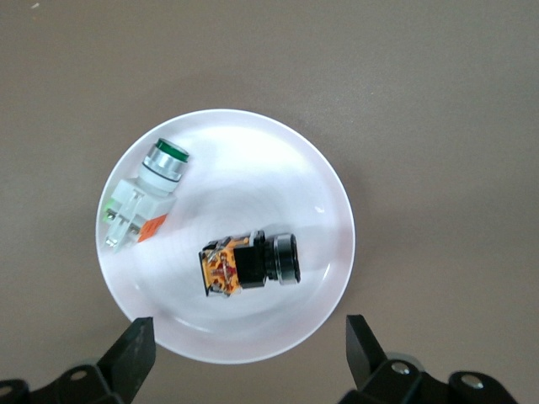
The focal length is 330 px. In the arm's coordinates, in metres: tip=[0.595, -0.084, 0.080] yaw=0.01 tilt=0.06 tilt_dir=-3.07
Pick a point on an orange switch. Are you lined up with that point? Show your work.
Orange switch: at (249, 264)
Going straight down, the gripper lands at: (259, 281)
Error right in the picture: about -0.006 m
Error up in the picture: about 0.012 m
Picture right, in the arm's axes = (cos(yaw), sin(yaw)) = (cos(0.01), sin(0.01)) = (1.000, 0.010)
Picture up, in the arm's axes = (-sin(yaw), cos(yaw)) = (-0.010, 1.000)
Move = error right * picture right + error up * picture up = -0.006 * (1.000, 0.010) + 0.012 * (-0.010, 1.000) = (-0.006, 0.012) m
Target = tip + move = (0.595, -0.084) + (-0.006, 0.012) = (0.589, -0.072) m
Distance to move = sqrt((-0.006)^2 + 0.012^2) = 0.013 m
Lined up (within 0.02 m)? 0.013 < 0.02, so yes
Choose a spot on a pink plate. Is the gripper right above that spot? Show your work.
Pink plate: at (278, 168)
Going straight down, the gripper lands at: (259, 281)
Error right in the picture: about 0.014 m
Error up in the picture: about 0.076 m
Picture right, in the arm's axes = (cos(yaw), sin(yaw)) = (cos(0.01), sin(0.01)) = (1.000, 0.010)
Picture up, in the arm's axes = (-sin(yaw), cos(yaw)) = (-0.010, 1.000)
Move = error right * picture right + error up * picture up = 0.014 * (1.000, 0.010) + 0.076 * (-0.010, 1.000) = (0.013, 0.076) m
Target = tip + move = (0.595, -0.084) + (0.013, 0.076) = (0.608, -0.008) m
Distance to move = sqrt(0.013^2 + 0.076^2) = 0.077 m
Lined up (within 0.02 m)? 0.077 >= 0.02, so no
